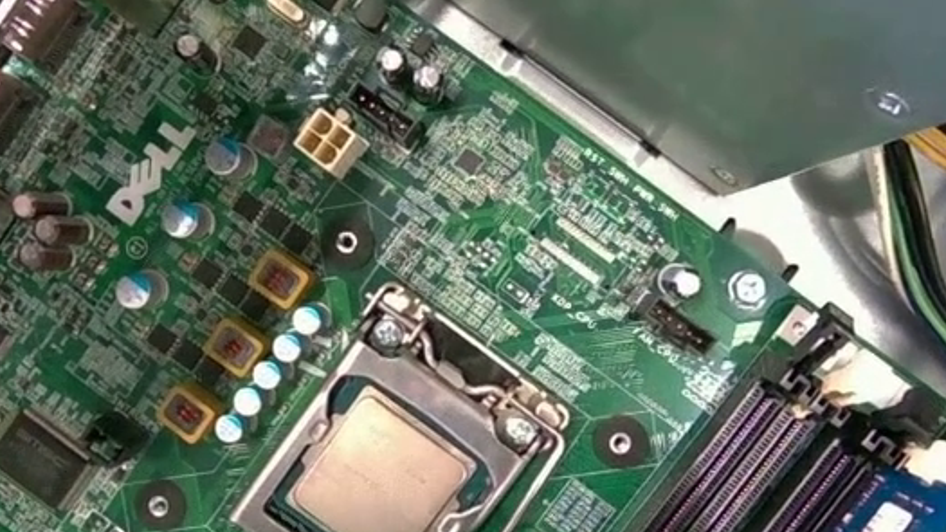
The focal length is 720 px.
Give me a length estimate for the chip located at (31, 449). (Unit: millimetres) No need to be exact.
about 22 mm
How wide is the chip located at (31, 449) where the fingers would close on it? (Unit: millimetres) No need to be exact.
about 15 mm
